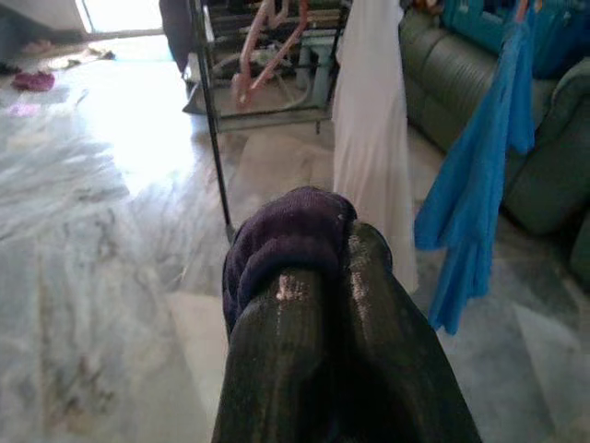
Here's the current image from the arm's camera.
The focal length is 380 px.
- which nearer the point at (x=190, y=329) vs the point at (x=155, y=235): point at (x=190, y=329)
- depth to the point at (x=459, y=209) (centimeters): 53.7
- the point at (x=301, y=262) camera depth (centimeters): 7.0
